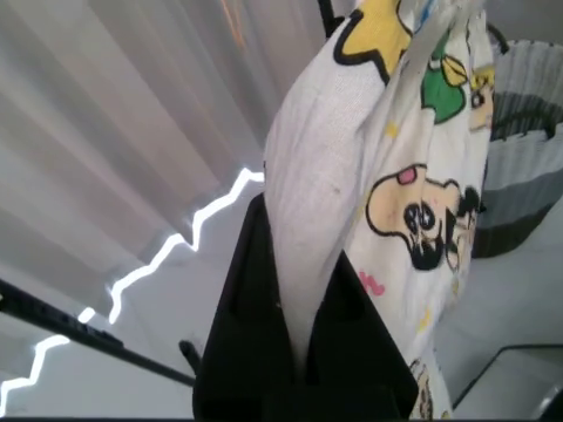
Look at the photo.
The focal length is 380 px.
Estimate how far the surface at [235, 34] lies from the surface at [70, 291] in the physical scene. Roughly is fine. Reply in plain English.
Going straight from the surface at [70, 291] to the surface at [235, 34] covers 0.98 meters.

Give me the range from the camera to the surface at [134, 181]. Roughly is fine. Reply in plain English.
The distance between the lens and the surface at [134, 181] is 1.17 meters.

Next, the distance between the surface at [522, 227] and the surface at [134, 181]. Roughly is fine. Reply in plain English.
From the surface at [522, 227] to the surface at [134, 181] it is 1.06 meters.

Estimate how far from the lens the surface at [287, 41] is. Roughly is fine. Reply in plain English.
Looking through the camera, the surface at [287, 41] is about 1.30 meters away.

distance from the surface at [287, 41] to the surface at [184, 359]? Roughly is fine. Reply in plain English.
Straight-line distance, the surface at [287, 41] to the surface at [184, 359]: 1.09 meters.

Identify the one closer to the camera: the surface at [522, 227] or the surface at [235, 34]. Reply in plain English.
Between the surface at [235, 34] and the surface at [522, 227], the nearer to the camera turns out to be the surface at [522, 227].

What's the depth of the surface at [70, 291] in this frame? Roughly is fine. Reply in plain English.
The surface at [70, 291] is at a depth of 1.22 meters.

